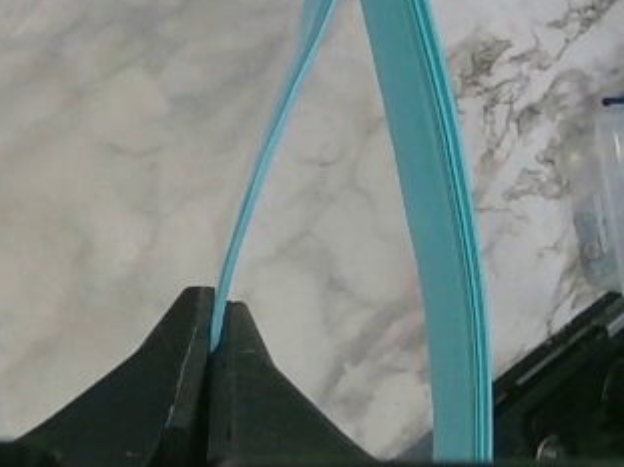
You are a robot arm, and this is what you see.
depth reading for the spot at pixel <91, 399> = 9.1 cm
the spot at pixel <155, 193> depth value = 37.5 cm
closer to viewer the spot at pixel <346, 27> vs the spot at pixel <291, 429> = The spot at pixel <291, 429>
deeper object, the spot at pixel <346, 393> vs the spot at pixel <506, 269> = The spot at pixel <506, 269>
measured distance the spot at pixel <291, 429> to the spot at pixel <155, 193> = 30.3 cm
